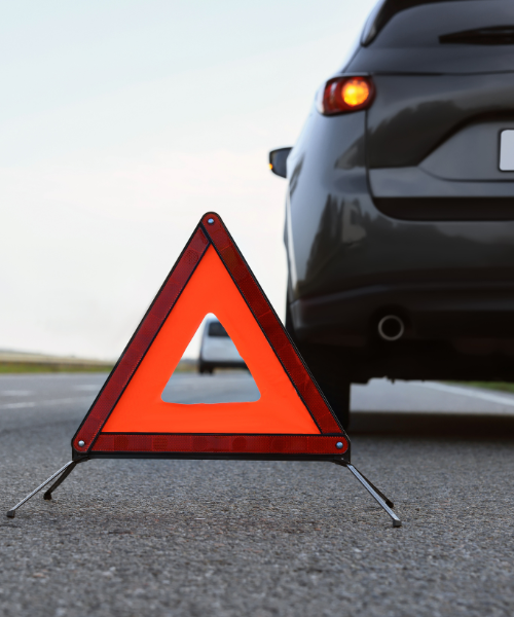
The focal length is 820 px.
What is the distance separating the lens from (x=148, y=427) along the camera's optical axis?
2.61m

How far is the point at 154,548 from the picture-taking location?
218cm

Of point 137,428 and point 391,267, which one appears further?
point 391,267

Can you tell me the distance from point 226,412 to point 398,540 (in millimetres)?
668

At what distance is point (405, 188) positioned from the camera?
3.57m

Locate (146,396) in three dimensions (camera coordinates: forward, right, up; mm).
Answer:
(2654, -357, -284)

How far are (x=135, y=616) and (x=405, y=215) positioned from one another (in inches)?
92.5

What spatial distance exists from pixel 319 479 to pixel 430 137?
61.2 inches

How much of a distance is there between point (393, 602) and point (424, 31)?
111 inches

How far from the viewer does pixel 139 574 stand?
194 centimetres

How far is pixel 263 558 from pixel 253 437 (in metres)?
0.54

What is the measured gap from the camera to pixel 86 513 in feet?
8.71

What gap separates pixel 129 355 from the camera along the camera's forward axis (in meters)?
2.67

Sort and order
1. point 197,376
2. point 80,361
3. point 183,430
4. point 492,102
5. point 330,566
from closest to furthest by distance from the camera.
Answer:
point 330,566 → point 183,430 → point 492,102 → point 197,376 → point 80,361

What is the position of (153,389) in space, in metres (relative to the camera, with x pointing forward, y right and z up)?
(2.67, -0.34, -0.26)

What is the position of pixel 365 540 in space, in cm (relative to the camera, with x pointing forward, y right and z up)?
(231, 30, -65)

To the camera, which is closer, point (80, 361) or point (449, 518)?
point (449, 518)

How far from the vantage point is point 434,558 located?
2.12 meters

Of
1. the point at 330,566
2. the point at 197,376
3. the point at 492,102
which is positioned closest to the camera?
the point at 330,566

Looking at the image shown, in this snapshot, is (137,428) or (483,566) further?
(137,428)

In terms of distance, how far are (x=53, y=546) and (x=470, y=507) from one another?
1420 mm

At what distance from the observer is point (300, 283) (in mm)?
4012

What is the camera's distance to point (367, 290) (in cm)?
366
